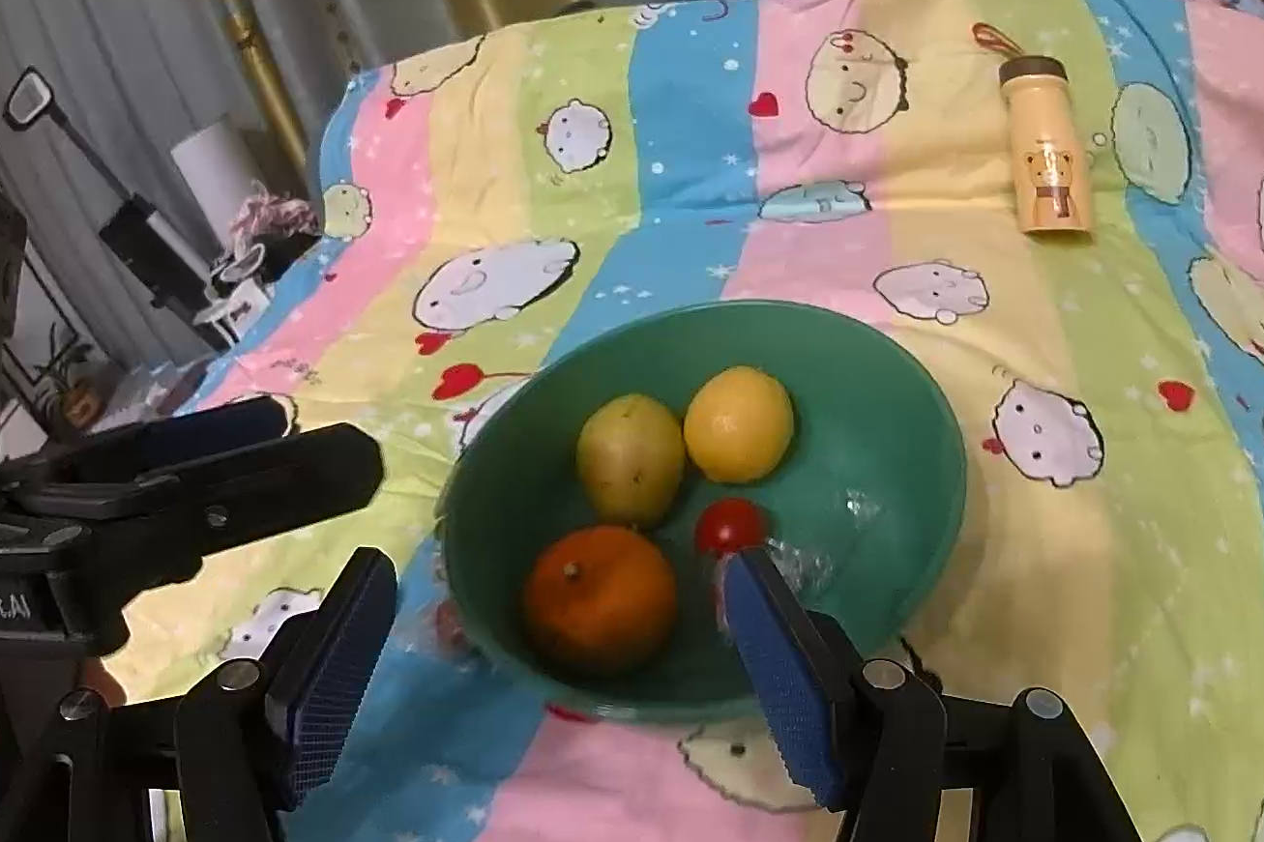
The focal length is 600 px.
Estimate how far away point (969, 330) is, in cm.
30.1
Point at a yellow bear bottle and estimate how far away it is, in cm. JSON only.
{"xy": [1046, 165], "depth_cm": 30.4}
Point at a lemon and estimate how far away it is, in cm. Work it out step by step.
Pixel: (739, 423)
Endpoints: (683, 425), (795, 425)
Size in pixels = 795 - 683 = 112 px
Actual size: about 5.5 cm
Depth = focal length * actual size / size in pixels = 600 * 5.5 / 112 = 29.5 cm
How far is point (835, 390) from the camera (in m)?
0.261
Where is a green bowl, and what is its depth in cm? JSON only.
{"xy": [906, 417], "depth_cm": 21.9}
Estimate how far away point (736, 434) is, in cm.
27.1
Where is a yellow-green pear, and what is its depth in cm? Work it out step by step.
Pixel: (631, 457)
Endpoints: (575, 450), (686, 469)
Size in pixels = sqrt((686 - 575)^2 + (469 - 450)^2) = 113 px
Actual size: about 5.5 cm
Depth = focal length * actual size / size in pixels = 600 * 5.5 / 113 = 29.2 cm
